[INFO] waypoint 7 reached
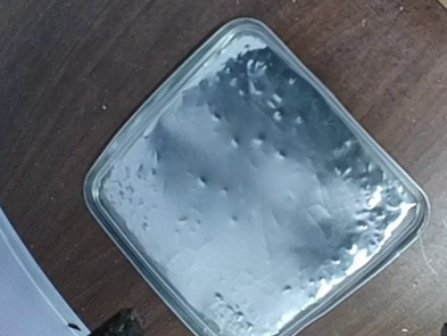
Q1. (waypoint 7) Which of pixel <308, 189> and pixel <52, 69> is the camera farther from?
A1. Pixel <52, 69>.

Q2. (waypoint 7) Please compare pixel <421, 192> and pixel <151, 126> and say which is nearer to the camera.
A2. Pixel <421, 192>.

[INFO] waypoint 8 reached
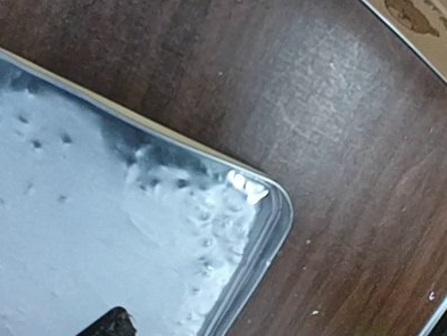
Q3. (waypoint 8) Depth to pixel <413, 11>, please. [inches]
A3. About 5.2 inches.

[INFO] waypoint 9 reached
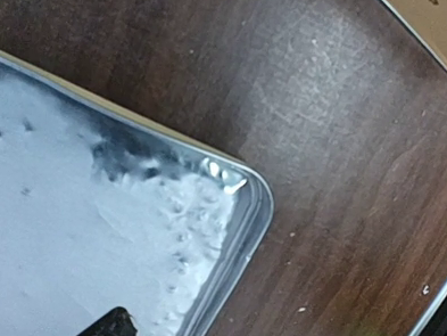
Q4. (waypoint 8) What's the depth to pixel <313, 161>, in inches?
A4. About 7.1 inches.

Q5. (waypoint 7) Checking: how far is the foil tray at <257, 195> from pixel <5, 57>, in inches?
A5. About 10.5 inches.

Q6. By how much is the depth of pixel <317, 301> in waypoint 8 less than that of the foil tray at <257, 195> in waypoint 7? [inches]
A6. 1.7 inches.

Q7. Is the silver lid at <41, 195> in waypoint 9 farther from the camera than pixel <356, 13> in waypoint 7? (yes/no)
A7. No.

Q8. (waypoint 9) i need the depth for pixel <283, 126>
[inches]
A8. About 6.4 inches.

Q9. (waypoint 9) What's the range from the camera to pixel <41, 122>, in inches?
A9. About 5.5 inches.

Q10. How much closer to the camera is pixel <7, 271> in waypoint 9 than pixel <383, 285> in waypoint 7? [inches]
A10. 3.0 inches.

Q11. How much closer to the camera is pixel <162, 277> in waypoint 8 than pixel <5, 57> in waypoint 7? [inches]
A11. 5.1 inches.

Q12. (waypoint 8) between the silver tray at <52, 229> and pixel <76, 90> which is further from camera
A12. The silver tray at <52, 229>.

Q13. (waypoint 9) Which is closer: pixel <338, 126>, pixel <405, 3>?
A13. Pixel <405, 3>.

